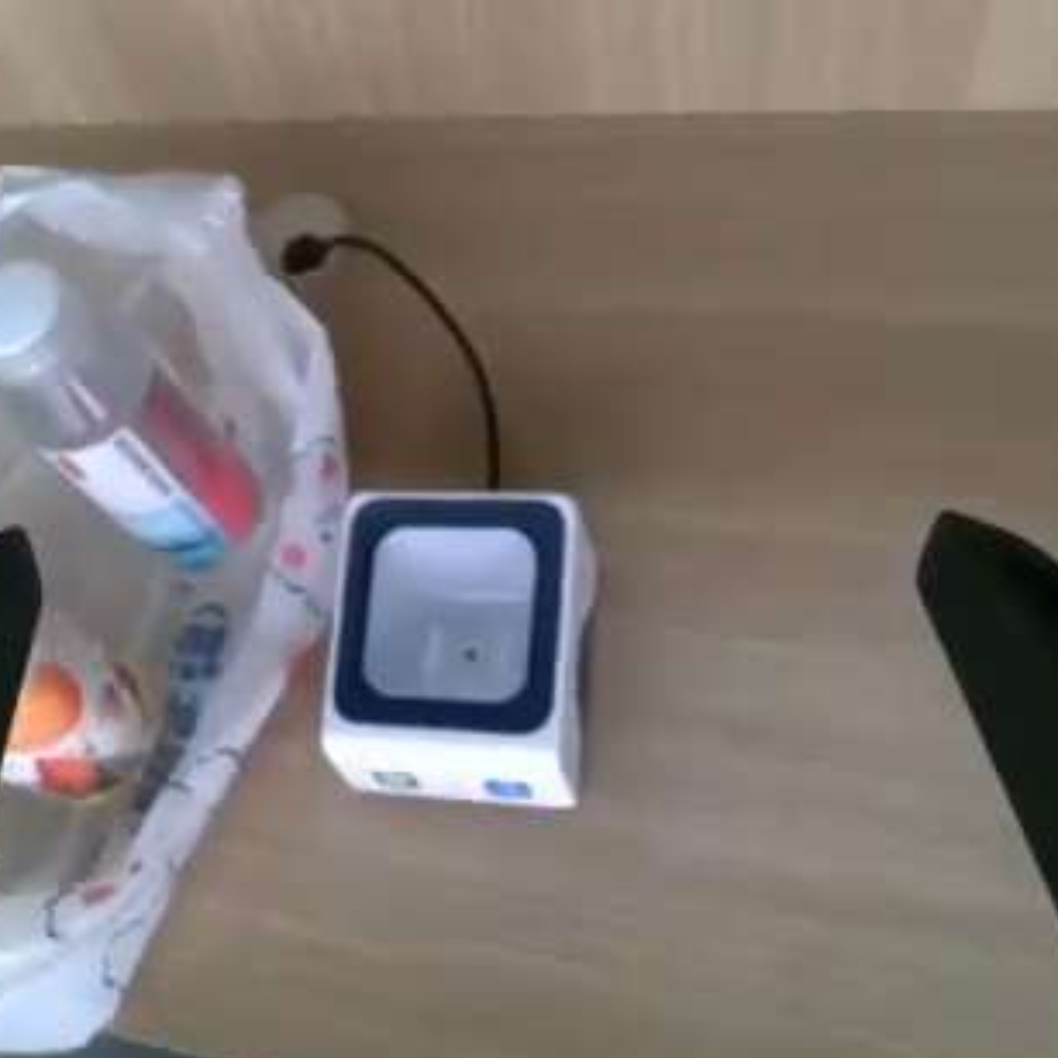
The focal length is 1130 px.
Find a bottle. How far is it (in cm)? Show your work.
Position in the image: (101, 408)
Edge pixels: (52, 463), (164, 365)
Size in pixels = sqrt((164 - 52)**2 + (463 - 365)**2) = 149 px
Real size ~ 5.3 cm
Depth = focal length * real size / size in pixels = 1130 * 5.3 / 149 = 40.2 cm
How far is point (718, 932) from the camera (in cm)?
43.1
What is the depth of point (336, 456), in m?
0.504
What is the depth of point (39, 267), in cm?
37.6
